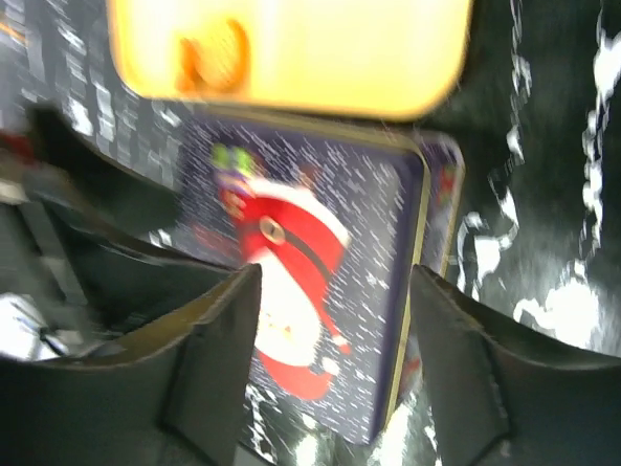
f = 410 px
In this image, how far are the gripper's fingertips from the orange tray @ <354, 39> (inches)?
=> It measures 6.2 in.
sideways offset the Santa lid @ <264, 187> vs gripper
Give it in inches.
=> That's 1.5 in to the left.
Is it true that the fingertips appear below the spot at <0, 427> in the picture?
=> No.
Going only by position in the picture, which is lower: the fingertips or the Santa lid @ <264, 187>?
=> In the picture, the fingertips appear lower than the Santa lid @ <264, 187>.
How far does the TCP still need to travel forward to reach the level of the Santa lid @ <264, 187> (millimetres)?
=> About 74 mm along the axis.
